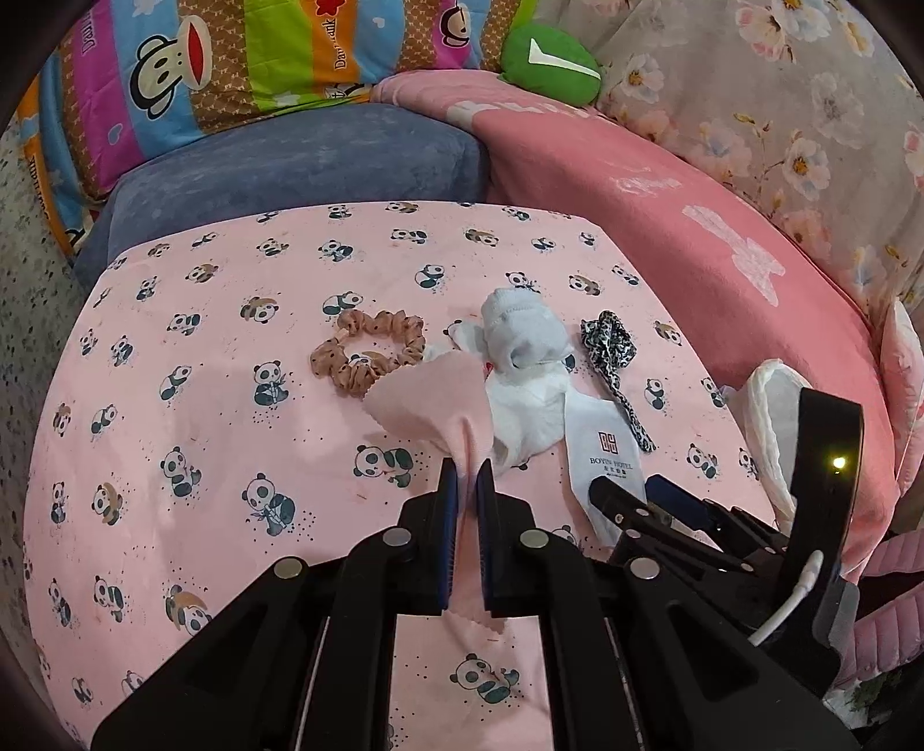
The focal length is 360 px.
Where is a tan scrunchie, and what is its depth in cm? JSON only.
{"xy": [328, 361], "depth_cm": 21.1}
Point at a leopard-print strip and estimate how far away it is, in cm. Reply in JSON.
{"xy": [604, 337], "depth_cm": 25.3}
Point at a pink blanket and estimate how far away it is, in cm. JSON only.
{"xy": [749, 301], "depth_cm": 36.6}
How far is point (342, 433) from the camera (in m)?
0.202
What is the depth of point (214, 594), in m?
0.130
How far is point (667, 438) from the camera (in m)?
0.245
